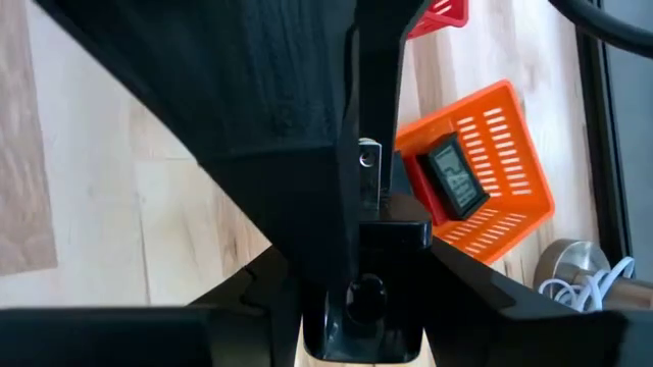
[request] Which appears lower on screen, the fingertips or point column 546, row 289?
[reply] point column 546, row 289
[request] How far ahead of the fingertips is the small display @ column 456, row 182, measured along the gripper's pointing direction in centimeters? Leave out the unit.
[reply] 14.5
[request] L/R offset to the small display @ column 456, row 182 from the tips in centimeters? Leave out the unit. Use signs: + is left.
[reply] -8.9
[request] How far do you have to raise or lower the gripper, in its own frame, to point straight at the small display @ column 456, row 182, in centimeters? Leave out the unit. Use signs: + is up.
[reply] -3.3
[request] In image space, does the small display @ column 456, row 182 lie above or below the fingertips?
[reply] above
